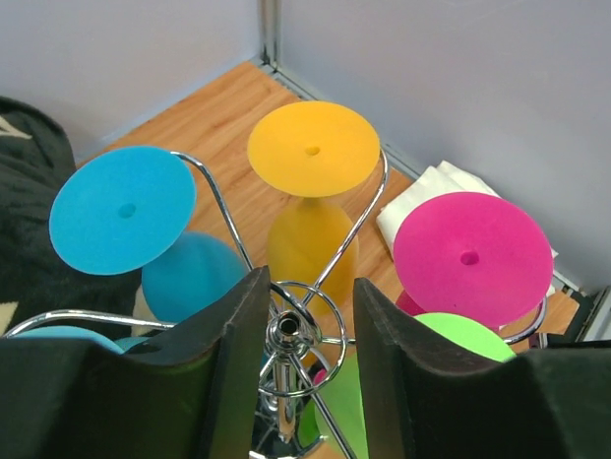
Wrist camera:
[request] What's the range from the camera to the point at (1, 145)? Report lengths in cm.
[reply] approx. 39.5 centimeters
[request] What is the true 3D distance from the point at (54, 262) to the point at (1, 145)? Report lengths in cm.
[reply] approx. 17.4 centimeters
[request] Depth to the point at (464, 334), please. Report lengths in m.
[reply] approx. 0.163 meters
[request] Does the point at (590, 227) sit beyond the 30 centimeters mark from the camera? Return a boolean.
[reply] true
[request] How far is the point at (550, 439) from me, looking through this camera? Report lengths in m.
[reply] approx. 0.029 meters
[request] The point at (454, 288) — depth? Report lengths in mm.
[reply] approx. 181 millimeters
